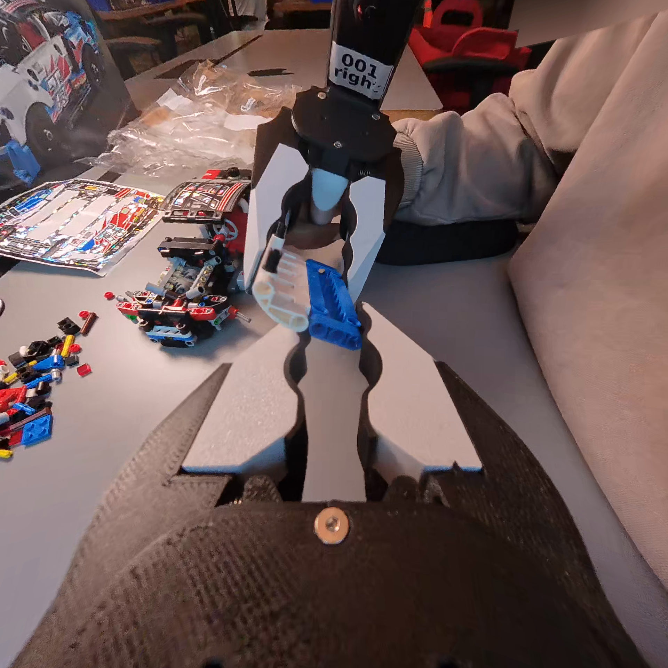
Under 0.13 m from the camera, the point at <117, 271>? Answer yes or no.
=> no
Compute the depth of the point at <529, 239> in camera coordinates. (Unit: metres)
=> about 0.250 m
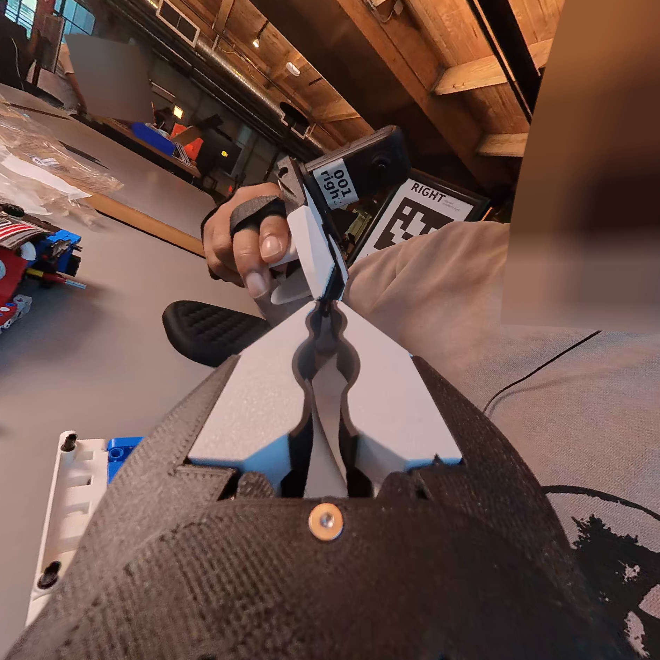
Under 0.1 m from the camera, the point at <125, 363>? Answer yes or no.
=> no
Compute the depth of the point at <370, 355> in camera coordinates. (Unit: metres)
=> about 0.096 m
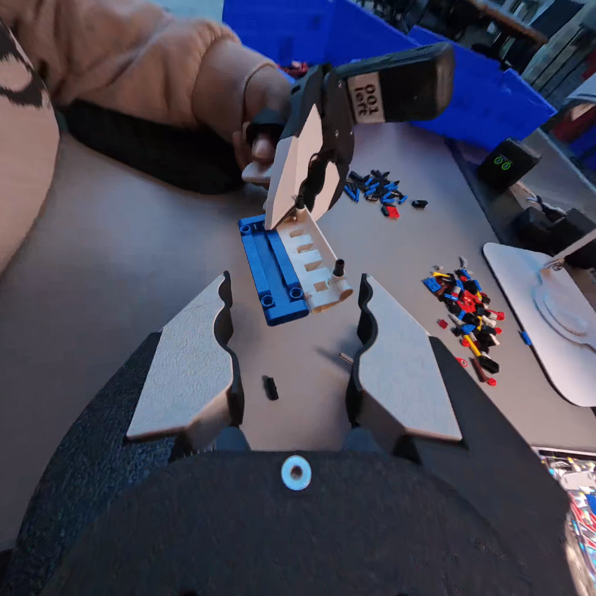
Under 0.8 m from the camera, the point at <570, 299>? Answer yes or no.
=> yes
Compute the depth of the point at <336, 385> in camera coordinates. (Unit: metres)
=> about 0.205 m
